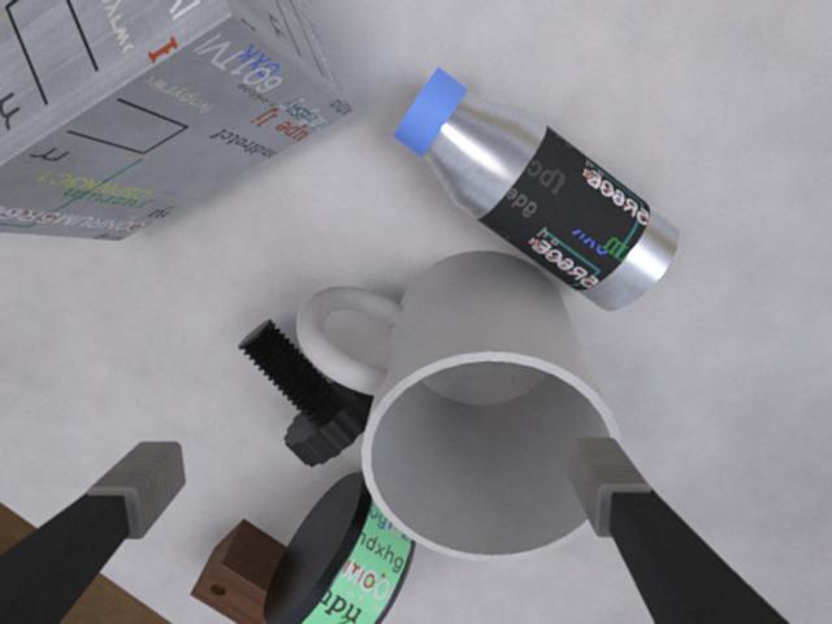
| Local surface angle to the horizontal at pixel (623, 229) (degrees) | 27 |
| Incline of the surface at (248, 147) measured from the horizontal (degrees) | 69 |
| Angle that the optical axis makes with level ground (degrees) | 66 |
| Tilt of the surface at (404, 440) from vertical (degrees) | 0 |
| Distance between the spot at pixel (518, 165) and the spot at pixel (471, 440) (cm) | 12 |
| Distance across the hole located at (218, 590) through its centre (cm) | 1 |
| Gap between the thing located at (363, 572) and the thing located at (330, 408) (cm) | 3 |
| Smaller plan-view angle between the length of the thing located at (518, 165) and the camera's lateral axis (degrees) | 35 |
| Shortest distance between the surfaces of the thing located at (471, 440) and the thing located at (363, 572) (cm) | 4 |
